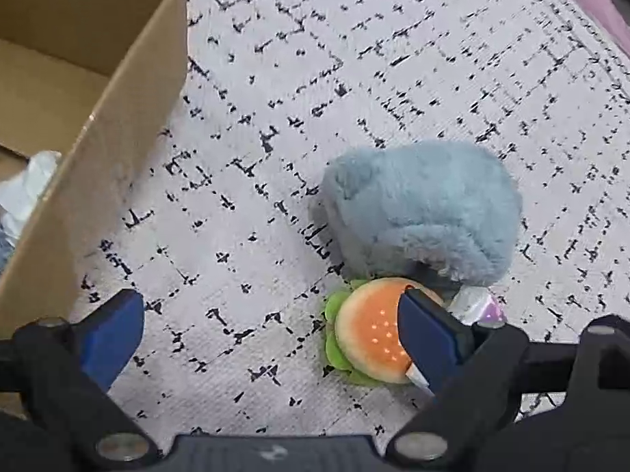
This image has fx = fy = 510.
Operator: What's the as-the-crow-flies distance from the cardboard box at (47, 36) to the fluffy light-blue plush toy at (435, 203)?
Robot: 22.4 cm
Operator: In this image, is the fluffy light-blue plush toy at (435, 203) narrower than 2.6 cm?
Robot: no
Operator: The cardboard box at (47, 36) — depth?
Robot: 26.3 cm
